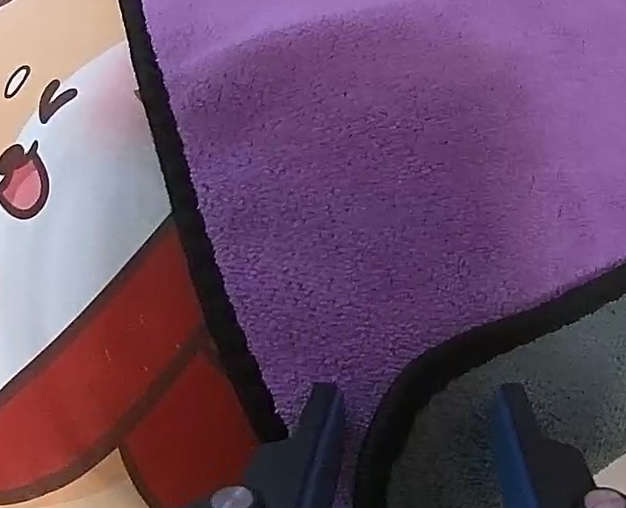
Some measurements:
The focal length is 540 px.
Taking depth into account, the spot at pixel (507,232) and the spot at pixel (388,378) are 5 cm apart.
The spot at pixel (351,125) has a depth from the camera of 15 cm.
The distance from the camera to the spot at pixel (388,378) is 13 cm.
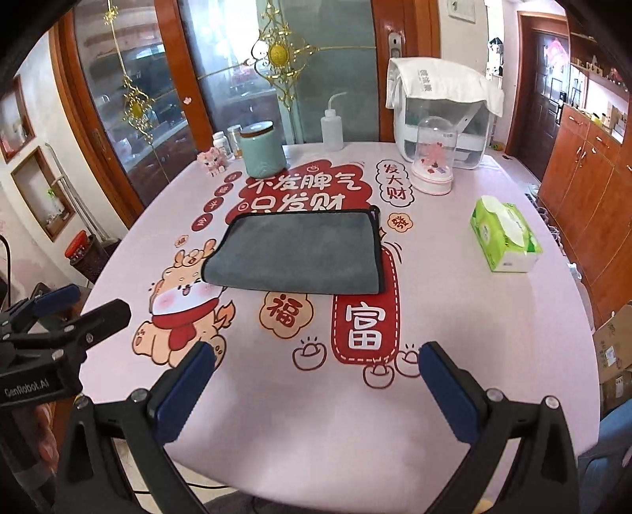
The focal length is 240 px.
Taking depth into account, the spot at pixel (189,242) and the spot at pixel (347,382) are 43 cm apart.
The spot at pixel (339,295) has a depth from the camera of 36 cm.
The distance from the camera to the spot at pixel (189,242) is 48 cm.
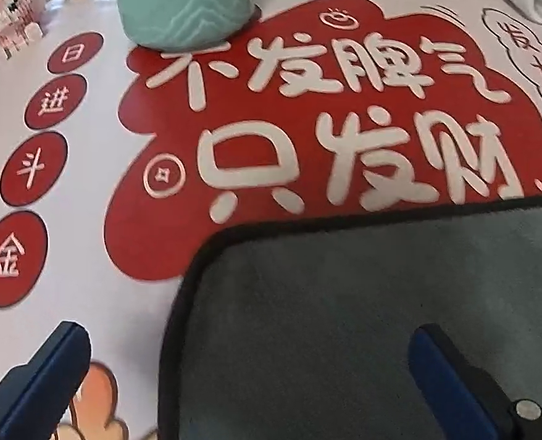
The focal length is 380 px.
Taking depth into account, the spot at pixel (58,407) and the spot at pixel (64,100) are 25 cm apart.
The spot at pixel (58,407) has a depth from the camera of 8 cm.
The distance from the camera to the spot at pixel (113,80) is 26 cm.
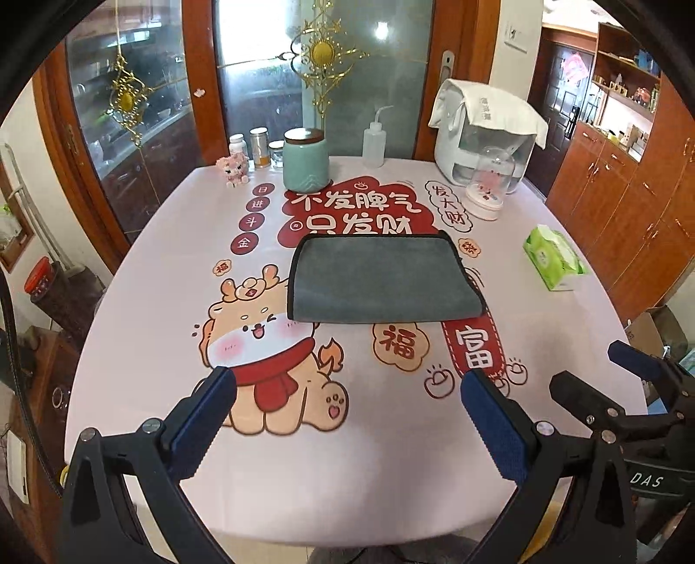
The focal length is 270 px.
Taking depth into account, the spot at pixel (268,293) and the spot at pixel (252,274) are 5 cm apart.
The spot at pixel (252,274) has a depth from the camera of 43 cm.
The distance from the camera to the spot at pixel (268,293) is 41 cm.
